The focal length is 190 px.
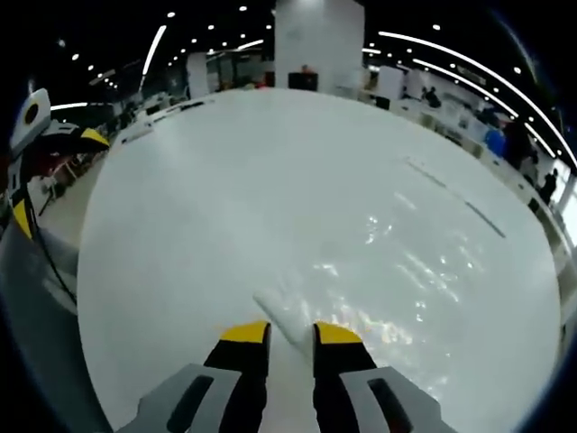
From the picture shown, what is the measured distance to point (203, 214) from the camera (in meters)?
0.21

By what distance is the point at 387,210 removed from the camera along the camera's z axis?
8.44 inches

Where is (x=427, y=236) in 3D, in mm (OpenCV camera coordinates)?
(167, 7, 186)

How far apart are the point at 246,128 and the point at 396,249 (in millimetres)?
417

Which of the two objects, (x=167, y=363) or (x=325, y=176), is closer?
(x=167, y=363)

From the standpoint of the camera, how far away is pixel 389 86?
4.763 feet

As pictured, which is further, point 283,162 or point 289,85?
point 289,85

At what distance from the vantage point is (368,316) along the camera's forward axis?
0.429 ft

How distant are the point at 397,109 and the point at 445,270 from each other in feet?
7.05

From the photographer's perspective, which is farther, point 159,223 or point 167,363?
point 159,223

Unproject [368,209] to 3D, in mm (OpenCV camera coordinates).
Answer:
(95, -25, 214)

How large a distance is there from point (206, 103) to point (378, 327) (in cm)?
116.5

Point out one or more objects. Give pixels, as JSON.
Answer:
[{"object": "clear bag", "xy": [388, 271]}]

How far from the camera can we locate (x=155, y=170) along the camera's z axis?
28.9 cm

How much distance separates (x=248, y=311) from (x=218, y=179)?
19.5 cm

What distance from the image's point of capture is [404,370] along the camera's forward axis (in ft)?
0.32

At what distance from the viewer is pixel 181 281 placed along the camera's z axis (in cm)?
14.8

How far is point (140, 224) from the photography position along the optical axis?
7.69 inches
